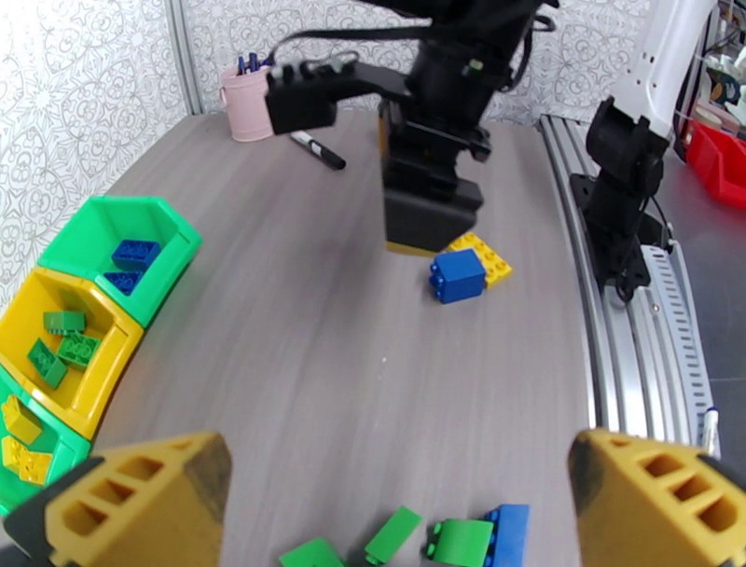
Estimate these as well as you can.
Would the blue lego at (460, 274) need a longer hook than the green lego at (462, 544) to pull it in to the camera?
Yes.
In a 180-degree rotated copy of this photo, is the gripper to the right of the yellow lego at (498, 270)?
Yes.
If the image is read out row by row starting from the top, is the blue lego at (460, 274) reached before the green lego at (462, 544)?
Yes.
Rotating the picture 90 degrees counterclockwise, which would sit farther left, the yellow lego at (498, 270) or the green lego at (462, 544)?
The yellow lego.
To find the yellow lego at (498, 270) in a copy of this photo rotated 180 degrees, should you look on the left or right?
Left.
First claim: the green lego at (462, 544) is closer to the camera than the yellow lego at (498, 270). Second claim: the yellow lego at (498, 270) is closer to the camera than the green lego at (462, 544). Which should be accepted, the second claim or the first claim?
The first claim.
